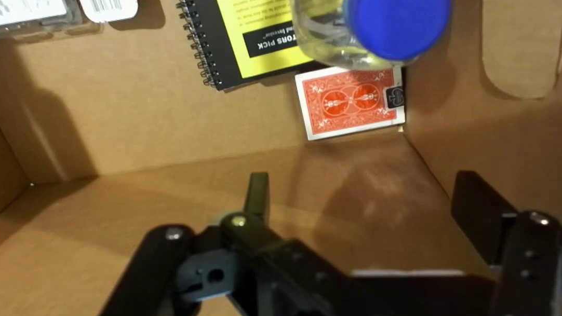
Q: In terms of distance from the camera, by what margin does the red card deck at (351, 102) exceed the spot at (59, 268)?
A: Roughly 0.056 m farther from the camera.
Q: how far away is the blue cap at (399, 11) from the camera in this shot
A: Roughly 0.109 m.
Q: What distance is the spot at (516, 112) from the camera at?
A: That's 0.157 m.
